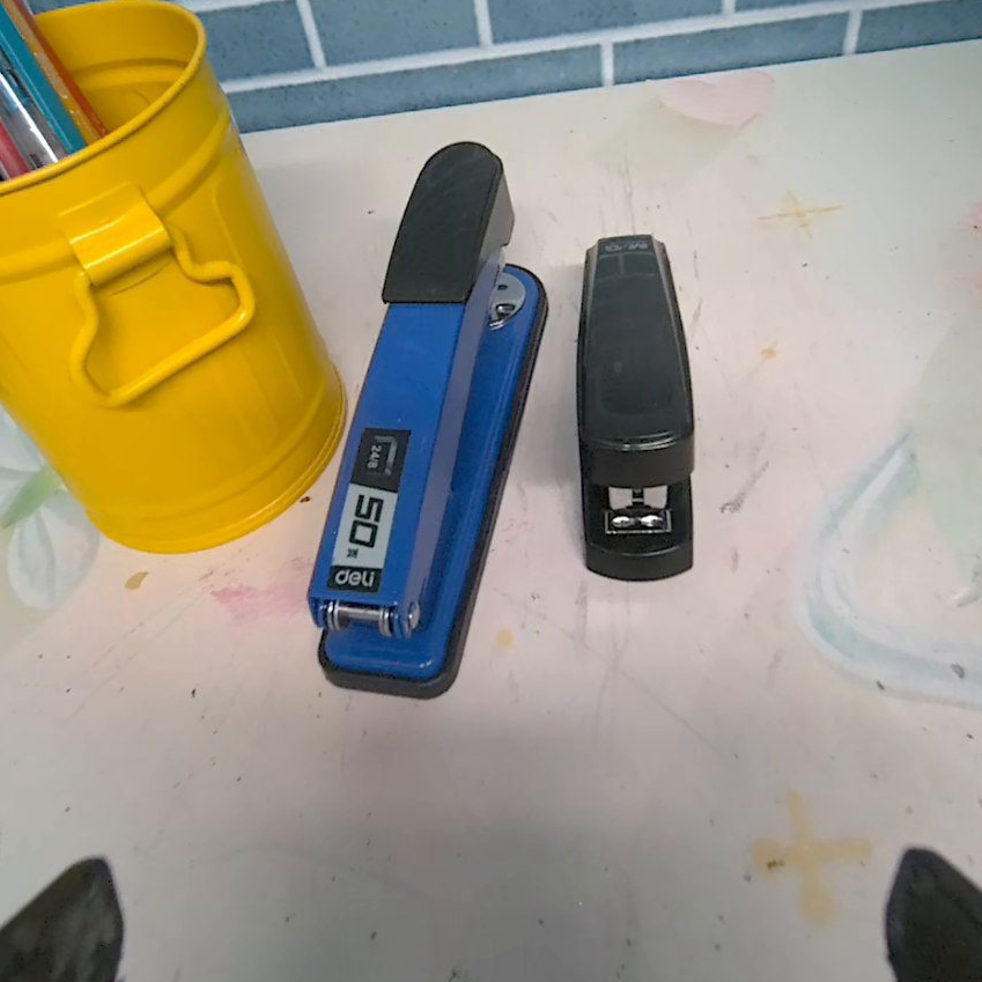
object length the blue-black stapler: 151mm.
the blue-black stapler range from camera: 208mm.
